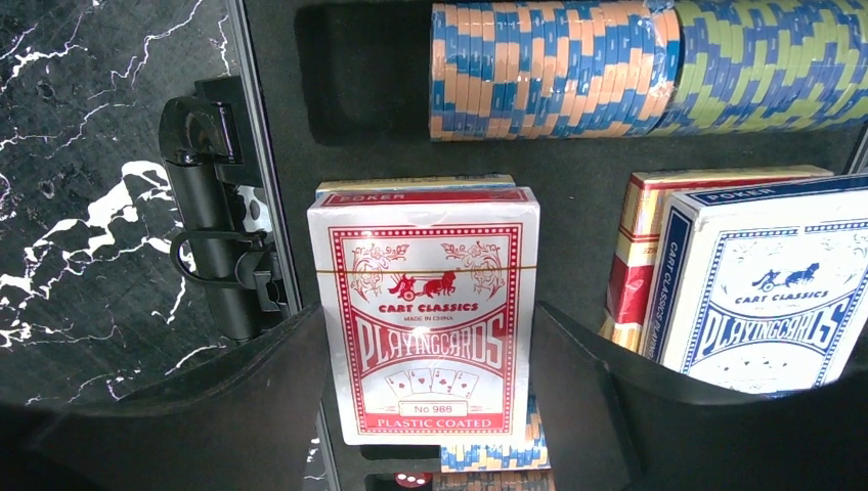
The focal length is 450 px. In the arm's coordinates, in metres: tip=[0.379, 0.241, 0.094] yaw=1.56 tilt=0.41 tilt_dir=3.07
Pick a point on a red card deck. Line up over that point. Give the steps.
Red card deck: at (426, 253)
Where the gripper would land: (429, 306)
Gap right in the image ≈ -0.001 m
Gap up in the image ≈ 0.026 m
Image right, in the arm's axes = (cos(yaw), sin(yaw)) = (cos(1.56), sin(1.56)) = (0.011, 1.000)
Image up, in the arm's axes = (-sin(yaw), cos(yaw)) = (-1.000, 0.011)
Move = gap right × image right + gap up × image up = -0.001 × (0.011, 1.000) + 0.026 × (-1.000, 0.011) = (-0.026, -0.001) m
Goal = tip + move = (0.379, 0.241) + (-0.026, -0.001) = (0.353, 0.240) m
Length of the move = √((-0.026)² + (-0.001)²) = 0.026 m
Lined up already (within 0.02 m)? 0.026 ≥ 0.02, so no
